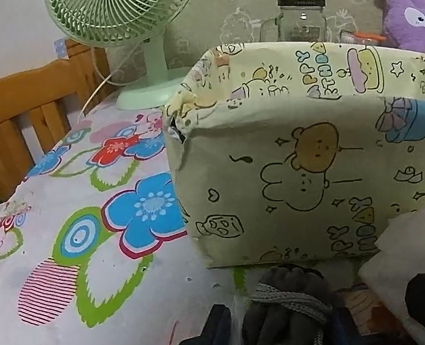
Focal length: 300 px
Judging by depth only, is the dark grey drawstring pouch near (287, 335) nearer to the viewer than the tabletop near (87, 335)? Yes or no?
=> Yes
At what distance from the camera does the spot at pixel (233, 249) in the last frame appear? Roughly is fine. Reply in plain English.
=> The spot at pixel (233, 249) in the last frame is at a depth of 16 cm.
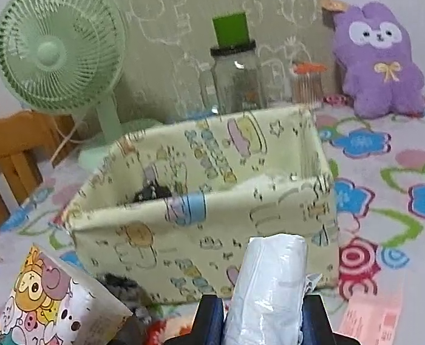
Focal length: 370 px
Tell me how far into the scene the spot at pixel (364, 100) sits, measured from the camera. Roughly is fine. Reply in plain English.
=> Relative to the camera, the spot at pixel (364, 100) sits at a depth of 54 cm.
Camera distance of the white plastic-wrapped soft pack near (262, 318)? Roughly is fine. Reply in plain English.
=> Relative to the camera, the white plastic-wrapped soft pack near (262, 318) sits at a depth of 10 cm.
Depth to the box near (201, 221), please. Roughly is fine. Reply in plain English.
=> Measured from the camera, the box near (201, 221) is 25 cm away.
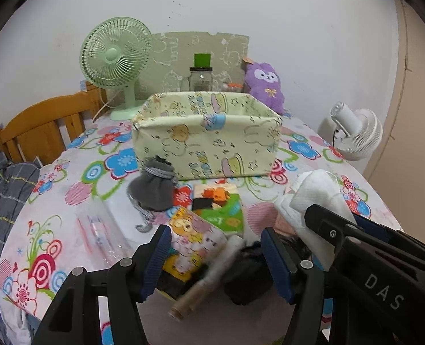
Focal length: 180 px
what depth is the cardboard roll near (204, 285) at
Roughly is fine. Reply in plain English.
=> The camera sees the cardboard roll near (204, 285) at a depth of 12 cm.
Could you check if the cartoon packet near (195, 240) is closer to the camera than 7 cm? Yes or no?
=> No
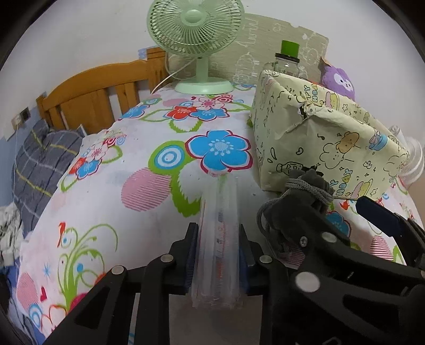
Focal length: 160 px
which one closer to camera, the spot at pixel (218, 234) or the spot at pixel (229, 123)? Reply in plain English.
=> From the camera's viewpoint, the closer of the spot at pixel (218, 234) and the spot at pixel (229, 123) is the spot at pixel (218, 234).
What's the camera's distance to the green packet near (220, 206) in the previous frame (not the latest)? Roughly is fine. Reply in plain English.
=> From the look of it, the green packet near (220, 206) in the previous frame (not the latest) is 19 cm from the camera.
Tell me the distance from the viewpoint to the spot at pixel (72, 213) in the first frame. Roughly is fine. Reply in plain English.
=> The spot at pixel (72, 213) in the first frame appears at a camera distance of 25 cm.
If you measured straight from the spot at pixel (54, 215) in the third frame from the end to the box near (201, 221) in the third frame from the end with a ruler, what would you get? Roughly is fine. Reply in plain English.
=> The segment joining the spot at pixel (54, 215) in the third frame from the end and the box near (201, 221) in the third frame from the end has a length of 34 cm.
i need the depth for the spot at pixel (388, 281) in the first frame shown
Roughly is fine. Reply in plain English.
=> Measured from the camera, the spot at pixel (388, 281) in the first frame shown is 11 cm away.
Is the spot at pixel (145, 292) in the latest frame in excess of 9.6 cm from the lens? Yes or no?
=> No
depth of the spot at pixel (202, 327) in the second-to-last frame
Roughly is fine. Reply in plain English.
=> The distance from the camera to the spot at pixel (202, 327) in the second-to-last frame comes out to 10 cm.
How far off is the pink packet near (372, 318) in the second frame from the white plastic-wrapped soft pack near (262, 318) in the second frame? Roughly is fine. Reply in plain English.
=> The estimated distance from the pink packet near (372, 318) in the second frame to the white plastic-wrapped soft pack near (262, 318) in the second frame is 16 cm.
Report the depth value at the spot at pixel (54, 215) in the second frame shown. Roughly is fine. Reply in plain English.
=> The camera is separated from the spot at pixel (54, 215) in the second frame shown by 50 cm.
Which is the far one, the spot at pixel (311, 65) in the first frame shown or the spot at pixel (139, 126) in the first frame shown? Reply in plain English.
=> Between the spot at pixel (311, 65) in the first frame shown and the spot at pixel (139, 126) in the first frame shown, the one lying at greater depth is the spot at pixel (139, 126) in the first frame shown.
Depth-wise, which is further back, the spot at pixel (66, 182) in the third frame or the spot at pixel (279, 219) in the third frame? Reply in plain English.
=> As for the spot at pixel (66, 182) in the third frame and the spot at pixel (279, 219) in the third frame, the farther away is the spot at pixel (66, 182) in the third frame.
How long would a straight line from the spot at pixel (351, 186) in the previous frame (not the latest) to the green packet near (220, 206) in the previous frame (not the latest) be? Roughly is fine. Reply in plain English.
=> The actual distance between the spot at pixel (351, 186) in the previous frame (not the latest) and the green packet near (220, 206) in the previous frame (not the latest) is close to 27 cm.
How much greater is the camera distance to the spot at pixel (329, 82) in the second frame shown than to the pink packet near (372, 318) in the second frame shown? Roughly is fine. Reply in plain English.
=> Behind the pink packet near (372, 318) in the second frame shown, at a greater camera distance, sits the spot at pixel (329, 82) in the second frame shown, by 46 cm.
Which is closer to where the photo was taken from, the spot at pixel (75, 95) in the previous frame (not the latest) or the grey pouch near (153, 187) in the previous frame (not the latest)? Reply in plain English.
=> Looking at the spot at pixel (75, 95) in the previous frame (not the latest) and the grey pouch near (153, 187) in the previous frame (not the latest), the camera sits closer to the grey pouch near (153, 187) in the previous frame (not the latest).
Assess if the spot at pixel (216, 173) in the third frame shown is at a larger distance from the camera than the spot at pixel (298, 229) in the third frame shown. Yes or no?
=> Yes
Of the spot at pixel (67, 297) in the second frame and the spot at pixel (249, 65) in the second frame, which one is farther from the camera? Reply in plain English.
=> Of the two, the spot at pixel (249, 65) in the second frame and the spot at pixel (67, 297) in the second frame, the farther is the spot at pixel (249, 65) in the second frame.
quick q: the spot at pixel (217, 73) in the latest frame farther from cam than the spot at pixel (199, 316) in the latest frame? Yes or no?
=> Yes
